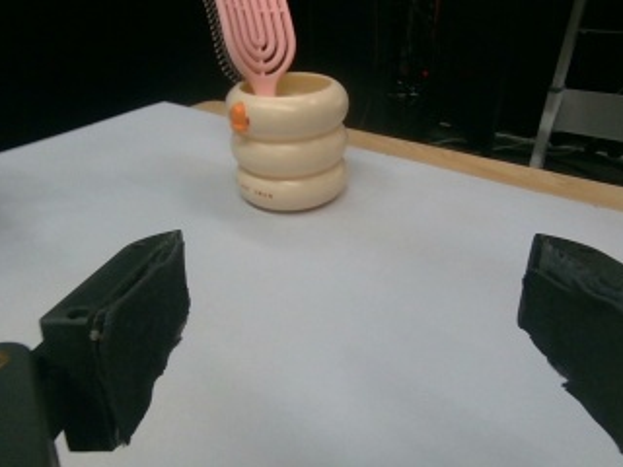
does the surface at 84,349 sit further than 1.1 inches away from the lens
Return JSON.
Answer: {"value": true}
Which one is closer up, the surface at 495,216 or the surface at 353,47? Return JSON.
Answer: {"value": "surface at 495,216"}
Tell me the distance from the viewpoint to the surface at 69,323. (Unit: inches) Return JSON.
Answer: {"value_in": 2.5}
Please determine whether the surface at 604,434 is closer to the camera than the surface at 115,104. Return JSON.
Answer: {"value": true}
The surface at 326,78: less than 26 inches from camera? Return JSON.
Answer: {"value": true}
